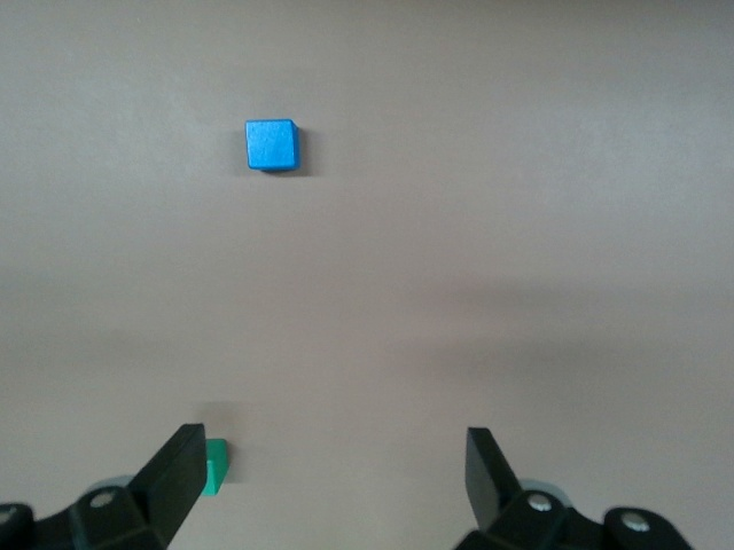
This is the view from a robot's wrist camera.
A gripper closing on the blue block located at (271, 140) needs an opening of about 5.4 cm.
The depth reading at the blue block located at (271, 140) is 46.3 cm.
